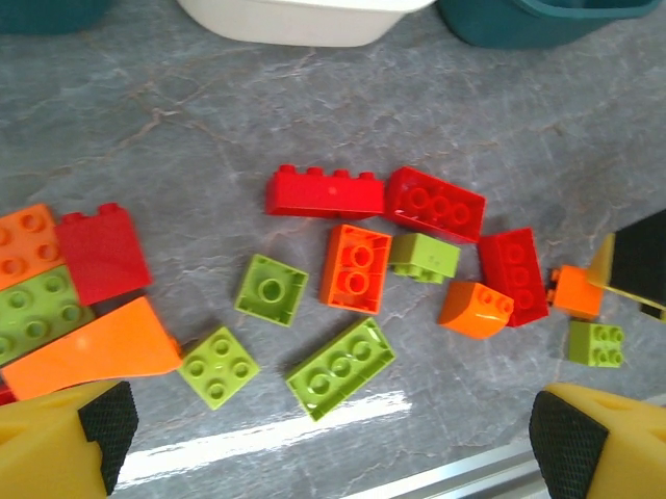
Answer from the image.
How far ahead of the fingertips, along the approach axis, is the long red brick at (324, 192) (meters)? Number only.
0.147
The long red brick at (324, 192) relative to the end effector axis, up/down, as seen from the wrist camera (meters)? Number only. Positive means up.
0.003
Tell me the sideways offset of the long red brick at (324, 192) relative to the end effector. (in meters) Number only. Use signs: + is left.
0.006
